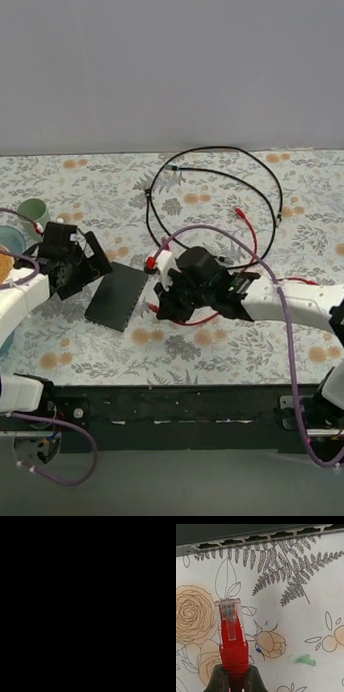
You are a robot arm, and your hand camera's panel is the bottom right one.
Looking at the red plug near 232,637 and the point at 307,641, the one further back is the point at 307,641.
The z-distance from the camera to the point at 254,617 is one hundred seventy-seven millimetres.
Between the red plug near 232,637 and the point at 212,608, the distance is fifty-seven millimetres.
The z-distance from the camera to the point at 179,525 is one hundred fifty-nine millimetres.
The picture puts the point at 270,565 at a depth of one hundred seventy-six millimetres.
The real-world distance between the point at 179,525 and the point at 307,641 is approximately ninety-nine millimetres.
